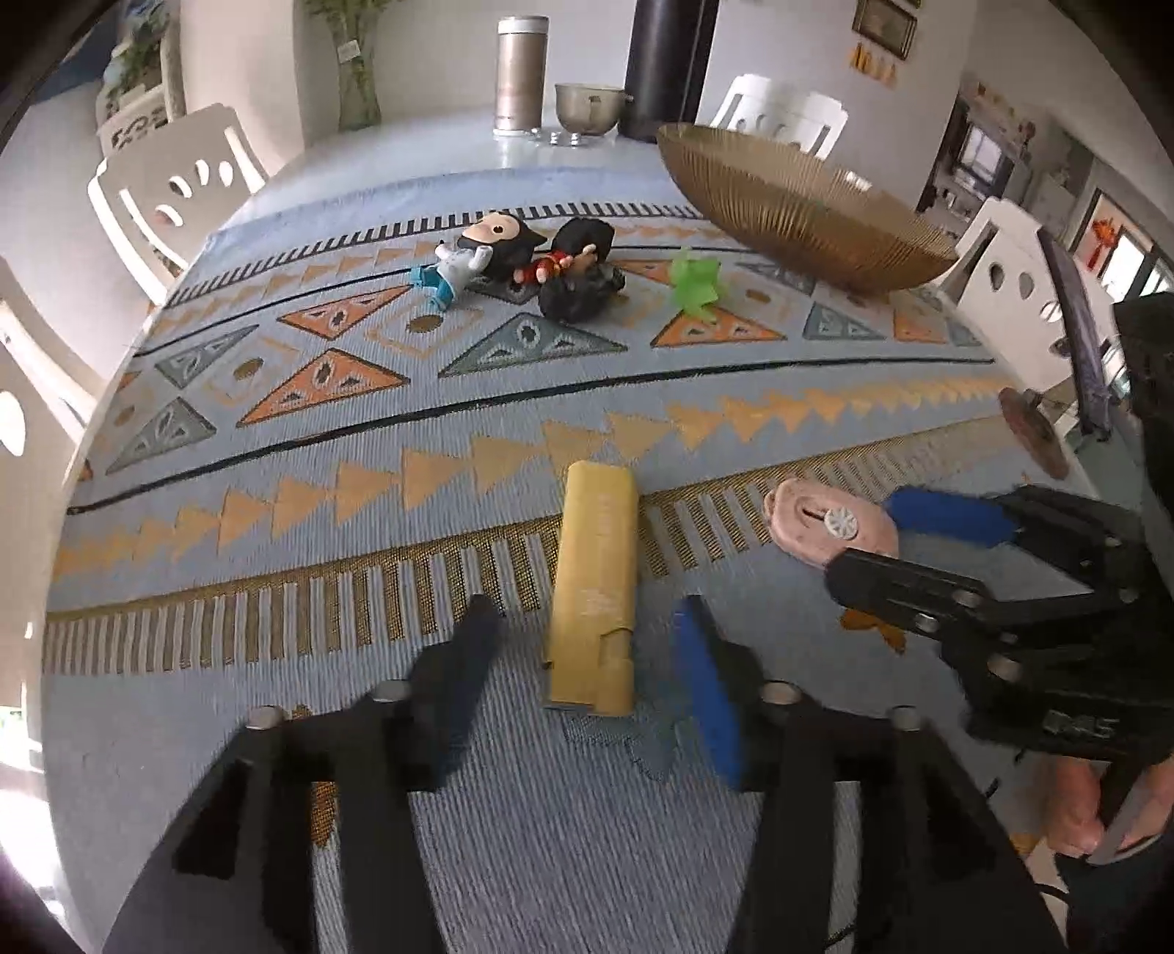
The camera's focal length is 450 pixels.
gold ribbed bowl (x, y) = (x=807, y=213)
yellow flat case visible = yes
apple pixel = apple not visible
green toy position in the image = (x=694, y=287)
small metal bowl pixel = (x=591, y=106)
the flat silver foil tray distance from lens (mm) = not in this picture
